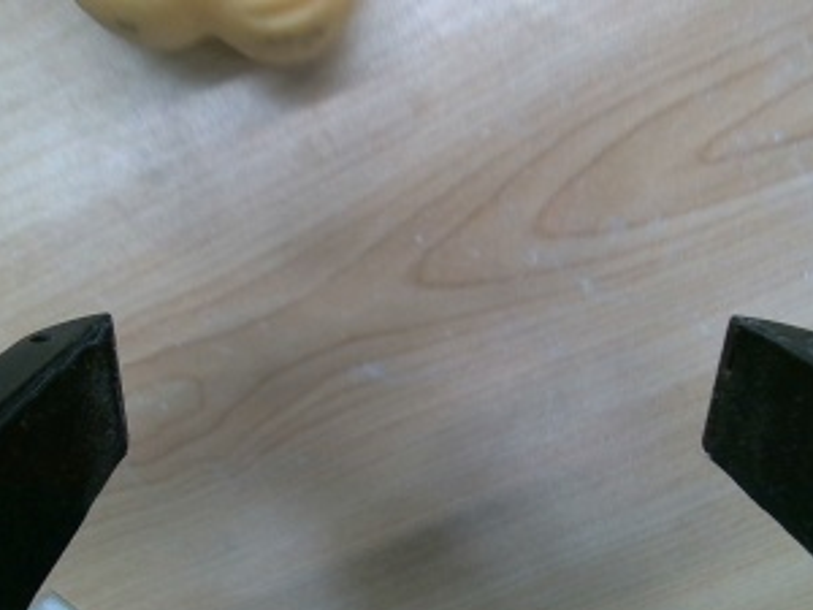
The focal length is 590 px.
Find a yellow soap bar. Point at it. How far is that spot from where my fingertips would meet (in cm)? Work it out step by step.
Where the fingertips would meet: at (402, 364), depth ≈ 11.4 cm
Yellow soap bar: at (283, 31), depth ≈ 9.5 cm
Forward = object depth - fingertip depth = 9.5 - 11.4 = -1.9 cm
Right of the fingertips ≈ -2.1 cm
Down from the fingertips ≈ -5.5 cm
Total distance = √(forward² + right² + down²) = √((-1.9)² + (-2.1)² + (-5.5)²) = 6.2 cm
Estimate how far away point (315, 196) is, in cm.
12.6
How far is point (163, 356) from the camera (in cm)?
13.1
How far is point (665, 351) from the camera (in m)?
0.13
